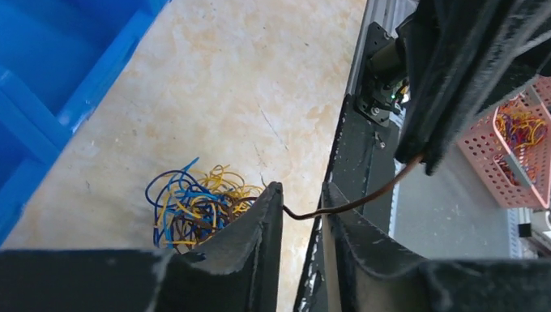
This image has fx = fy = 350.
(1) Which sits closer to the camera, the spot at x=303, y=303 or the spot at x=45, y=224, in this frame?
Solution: The spot at x=45, y=224.
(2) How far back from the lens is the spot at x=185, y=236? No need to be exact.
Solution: Approx. 0.33 metres.
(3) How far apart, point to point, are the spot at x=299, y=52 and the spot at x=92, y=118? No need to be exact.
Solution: Approx. 0.28 metres.
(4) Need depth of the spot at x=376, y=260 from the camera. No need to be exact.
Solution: Approx. 0.07 metres.
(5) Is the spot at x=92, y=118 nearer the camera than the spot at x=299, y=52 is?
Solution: Yes.
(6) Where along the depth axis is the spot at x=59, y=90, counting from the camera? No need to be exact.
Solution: Approx. 0.30 metres.
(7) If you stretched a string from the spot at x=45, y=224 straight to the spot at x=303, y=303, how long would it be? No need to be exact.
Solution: Approx. 0.25 metres.
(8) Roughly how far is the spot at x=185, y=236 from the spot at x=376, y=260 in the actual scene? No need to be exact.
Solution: Approx. 0.28 metres.
